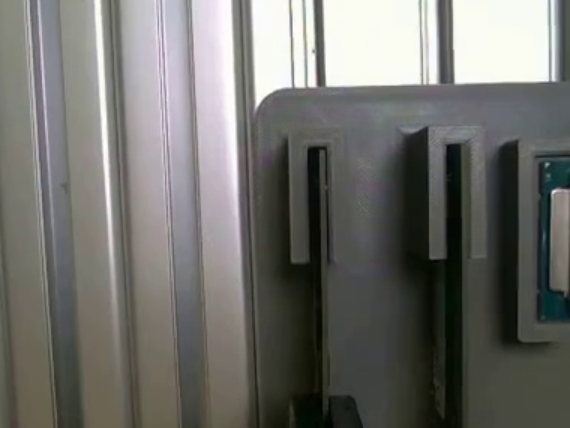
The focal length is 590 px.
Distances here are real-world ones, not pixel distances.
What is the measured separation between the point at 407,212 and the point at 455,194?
0.081 ft

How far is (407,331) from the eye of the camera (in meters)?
0.178

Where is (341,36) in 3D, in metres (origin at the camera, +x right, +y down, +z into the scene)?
(0.017, -0.054, 0.184)

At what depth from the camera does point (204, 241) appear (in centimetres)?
18.4

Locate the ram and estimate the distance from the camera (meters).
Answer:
(318, 275), 0.162 meters

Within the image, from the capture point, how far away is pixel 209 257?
184 millimetres

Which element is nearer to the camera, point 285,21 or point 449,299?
point 449,299

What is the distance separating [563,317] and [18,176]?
16.8cm

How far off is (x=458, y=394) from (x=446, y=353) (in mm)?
12

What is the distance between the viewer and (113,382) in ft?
0.601

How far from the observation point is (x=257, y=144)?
18.0cm

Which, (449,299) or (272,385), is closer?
(449,299)

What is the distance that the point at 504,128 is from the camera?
0.584 ft

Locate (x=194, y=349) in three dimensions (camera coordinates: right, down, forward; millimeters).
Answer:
(-29, 43, 185)

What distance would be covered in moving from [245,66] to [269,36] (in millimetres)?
12

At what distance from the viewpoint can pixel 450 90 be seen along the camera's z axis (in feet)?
0.585

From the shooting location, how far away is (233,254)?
0.184 m
